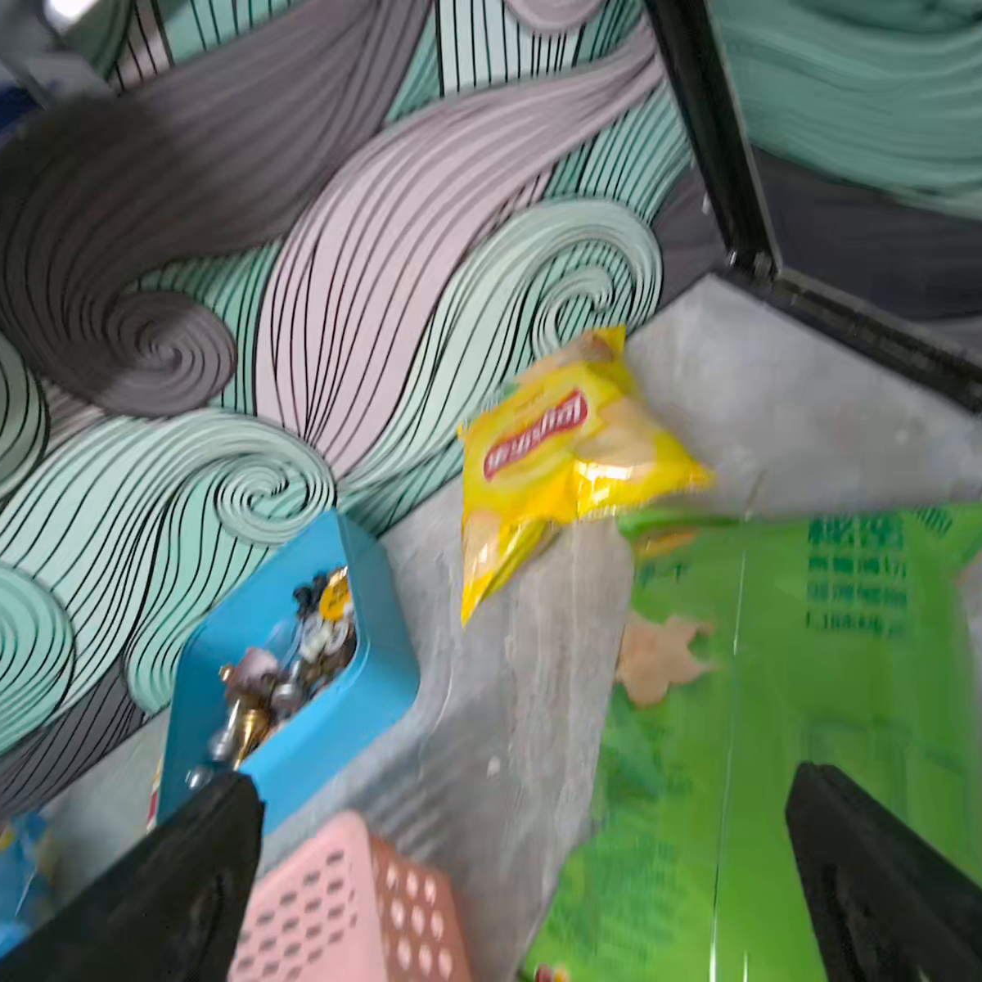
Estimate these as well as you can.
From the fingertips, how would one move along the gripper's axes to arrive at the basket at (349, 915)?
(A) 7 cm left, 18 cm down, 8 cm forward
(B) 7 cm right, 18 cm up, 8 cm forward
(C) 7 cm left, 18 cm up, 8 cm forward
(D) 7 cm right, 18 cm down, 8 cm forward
A
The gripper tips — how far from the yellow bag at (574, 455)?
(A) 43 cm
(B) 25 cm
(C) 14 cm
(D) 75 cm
B
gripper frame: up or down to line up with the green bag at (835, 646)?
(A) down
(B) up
A
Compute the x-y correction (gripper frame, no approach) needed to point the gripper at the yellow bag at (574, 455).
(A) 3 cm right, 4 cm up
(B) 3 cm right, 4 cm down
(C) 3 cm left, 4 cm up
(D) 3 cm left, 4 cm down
B
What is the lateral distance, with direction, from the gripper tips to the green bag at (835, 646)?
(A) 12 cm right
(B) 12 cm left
A
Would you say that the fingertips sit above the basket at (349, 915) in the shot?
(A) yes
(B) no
A
